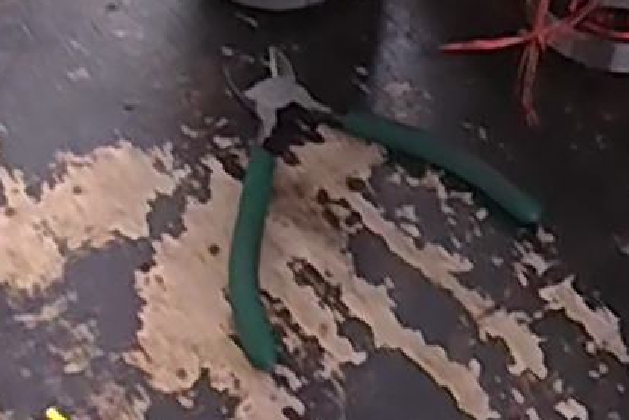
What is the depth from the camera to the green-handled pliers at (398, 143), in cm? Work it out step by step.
Opposite edges: (272, 49), (272, 370)
True size across the line of sight: about 14.1 cm
Apparent size = 370 - 49 = 321 px
Focal length: about 1030 px
Distance = focal length * true size / apparent size = 1030 * 14.1 / 321 = 45.2 cm
